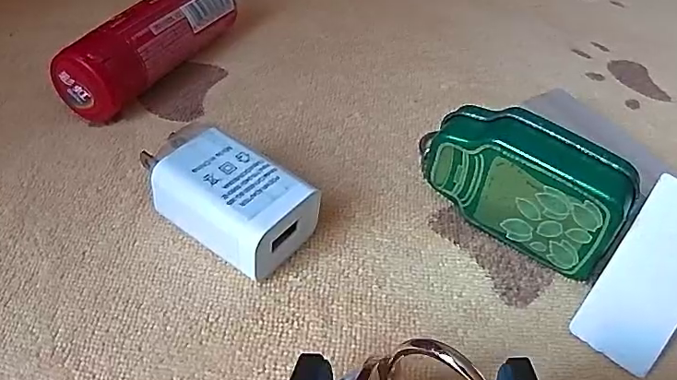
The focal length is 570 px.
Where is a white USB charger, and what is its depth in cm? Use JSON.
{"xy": [235, 203], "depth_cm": 15.0}
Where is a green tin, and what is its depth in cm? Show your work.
Position in the image: (530, 194)
Opposite edges: (434, 129), (621, 233)
Size in pixels = sqrt((621 - 434)^2 + (233 - 129)^2) = 214 px
Actual size ≈ 6.6 cm
Distance from the camera = focal length * actual size / size in pixels = 570 * 6.6 / 214 = 17.6 cm
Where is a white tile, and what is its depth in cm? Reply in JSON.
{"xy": [655, 286], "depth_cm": 16.4}
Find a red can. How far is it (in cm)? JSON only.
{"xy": [143, 46], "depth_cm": 19.2}
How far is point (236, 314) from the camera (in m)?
0.150
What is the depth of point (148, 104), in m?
0.204
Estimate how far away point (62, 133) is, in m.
0.185
